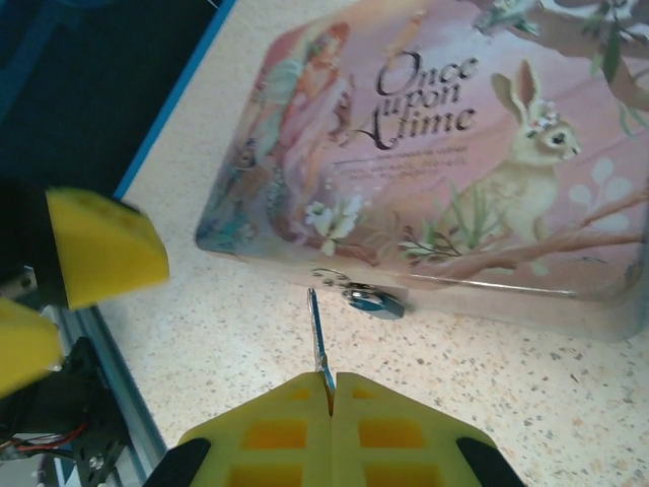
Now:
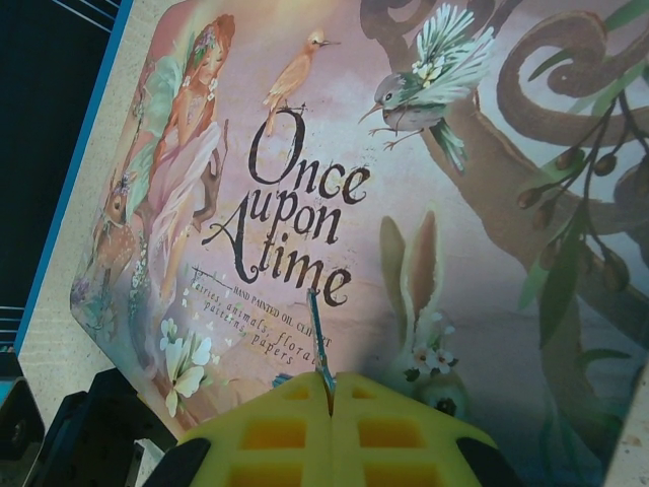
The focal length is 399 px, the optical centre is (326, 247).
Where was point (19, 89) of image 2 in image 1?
[140, 40]
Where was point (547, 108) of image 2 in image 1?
out of view
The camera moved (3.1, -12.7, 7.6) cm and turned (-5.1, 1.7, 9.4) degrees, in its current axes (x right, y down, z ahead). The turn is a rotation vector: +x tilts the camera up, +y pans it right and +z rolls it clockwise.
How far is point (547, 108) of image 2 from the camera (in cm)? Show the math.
Match in image 1: out of view, so can't triangulate
Depth ~ 8.3 cm
